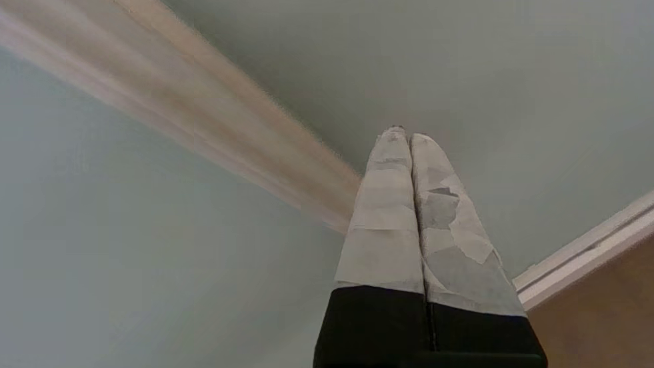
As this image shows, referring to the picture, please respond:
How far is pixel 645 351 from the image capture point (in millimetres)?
732

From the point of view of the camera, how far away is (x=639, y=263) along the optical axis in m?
0.782

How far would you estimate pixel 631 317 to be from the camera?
29.88 inches

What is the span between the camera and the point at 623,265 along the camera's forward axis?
31.16 inches

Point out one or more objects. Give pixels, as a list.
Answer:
- door (471,27)
- blurred vertical frame strip (138,81)
